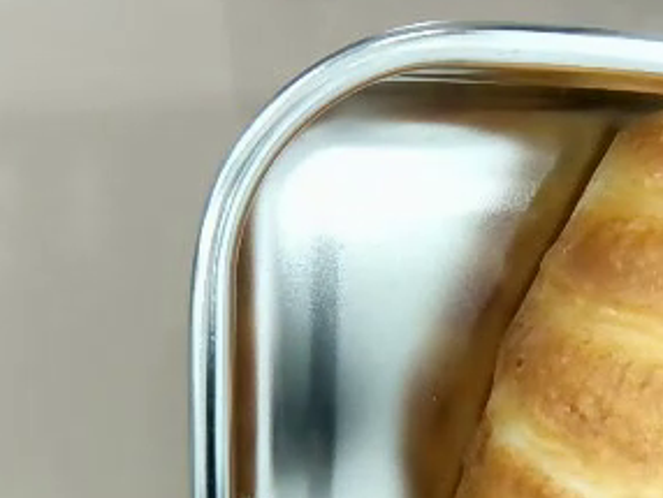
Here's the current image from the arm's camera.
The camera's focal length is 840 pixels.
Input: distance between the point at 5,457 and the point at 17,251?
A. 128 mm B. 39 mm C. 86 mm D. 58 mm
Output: C
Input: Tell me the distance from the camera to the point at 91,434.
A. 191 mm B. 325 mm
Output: B
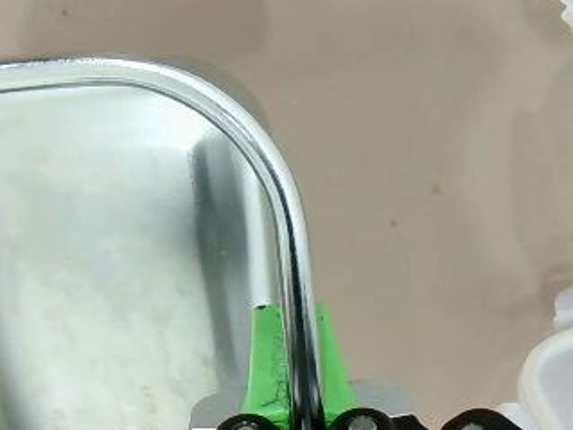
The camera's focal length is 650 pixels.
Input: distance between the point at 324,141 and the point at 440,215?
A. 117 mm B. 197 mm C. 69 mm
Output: C
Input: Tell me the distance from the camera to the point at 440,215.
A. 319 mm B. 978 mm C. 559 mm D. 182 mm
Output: A
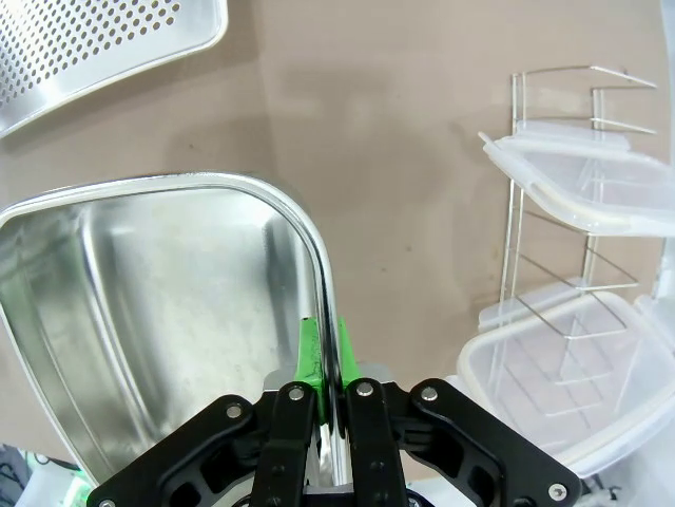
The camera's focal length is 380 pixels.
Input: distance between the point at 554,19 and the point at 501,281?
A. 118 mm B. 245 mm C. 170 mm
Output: B
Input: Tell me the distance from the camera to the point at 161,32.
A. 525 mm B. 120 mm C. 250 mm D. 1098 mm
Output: C
